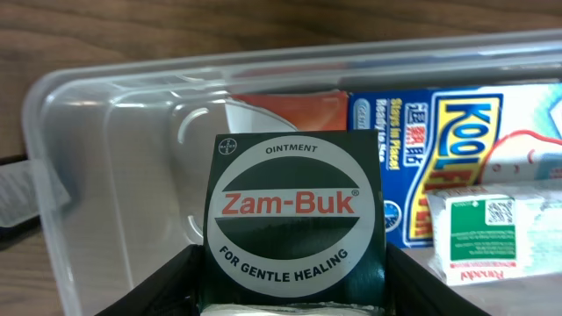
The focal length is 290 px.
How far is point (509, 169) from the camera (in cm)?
17.3
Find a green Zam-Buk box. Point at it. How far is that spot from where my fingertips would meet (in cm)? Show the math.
Where the fingertips would meet: at (280, 259), depth ≈ 9.5 cm
Green Zam-Buk box: at (295, 211), depth ≈ 8.8 cm
Ahead = object depth − fingertip depth = 8.8 − 9.5 = -0.7 cm
Right of the fingertips ≈ 0.5 cm
Down from the fingertips ≈ -1.7 cm
Distance = √(ahead² + right² + down²) = √((-0.7)² + 0.5² + (-1.7)²) = 1.9 cm
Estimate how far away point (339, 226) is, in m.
0.085
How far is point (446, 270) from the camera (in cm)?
15.7
